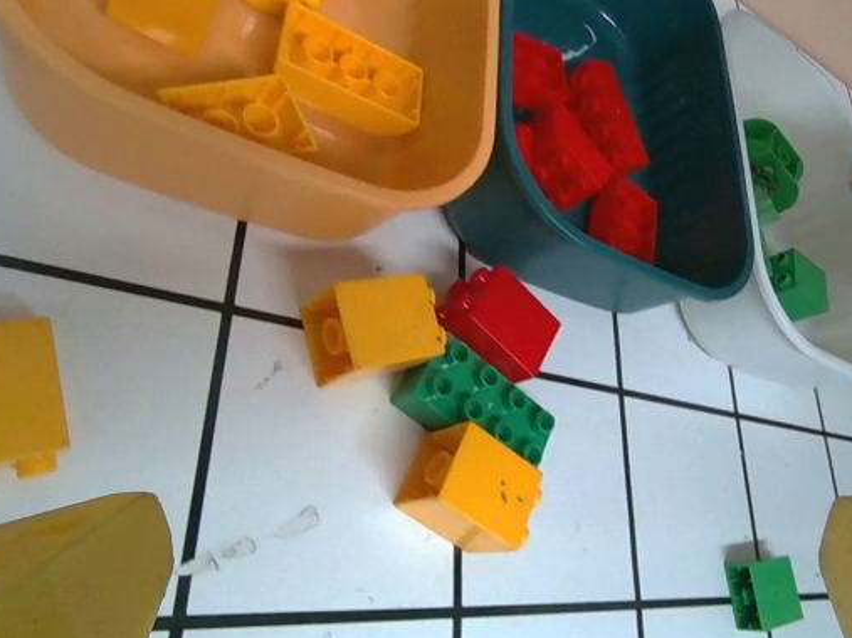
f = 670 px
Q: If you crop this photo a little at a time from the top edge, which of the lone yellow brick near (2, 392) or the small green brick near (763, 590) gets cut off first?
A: the lone yellow brick
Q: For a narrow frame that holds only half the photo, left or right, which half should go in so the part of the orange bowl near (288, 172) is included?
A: left
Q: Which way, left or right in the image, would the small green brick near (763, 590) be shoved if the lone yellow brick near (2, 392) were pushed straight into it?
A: right
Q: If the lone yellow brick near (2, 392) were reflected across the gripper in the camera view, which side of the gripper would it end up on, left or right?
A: right
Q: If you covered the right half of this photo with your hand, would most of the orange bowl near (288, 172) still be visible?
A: yes
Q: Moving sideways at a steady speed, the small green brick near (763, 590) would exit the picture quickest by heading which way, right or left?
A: right
